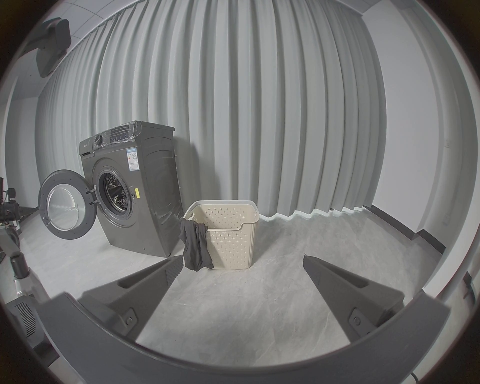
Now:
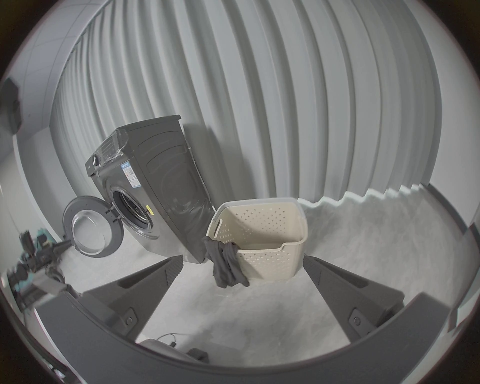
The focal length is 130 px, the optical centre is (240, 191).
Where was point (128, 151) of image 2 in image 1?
[138, 140]
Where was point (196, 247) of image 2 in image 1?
[164, 241]
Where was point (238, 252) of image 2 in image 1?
[208, 231]
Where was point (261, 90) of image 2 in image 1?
[237, 125]
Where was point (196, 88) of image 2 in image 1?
[191, 111]
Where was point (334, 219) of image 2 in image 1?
[284, 228]
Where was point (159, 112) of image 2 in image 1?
[155, 121]
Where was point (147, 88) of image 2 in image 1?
[150, 98]
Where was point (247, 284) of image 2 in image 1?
[212, 268]
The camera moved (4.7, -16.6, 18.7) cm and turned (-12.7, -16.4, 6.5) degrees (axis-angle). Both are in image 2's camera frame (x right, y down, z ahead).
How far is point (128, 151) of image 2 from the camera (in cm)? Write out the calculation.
In image 1: (138, 140)
Lens distortion: too large to triangulate
Depth ≈ 37.5 cm
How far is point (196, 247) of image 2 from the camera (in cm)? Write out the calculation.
In image 1: (164, 241)
Lens distortion: too large to triangulate
Depth ≈ 72.0 cm
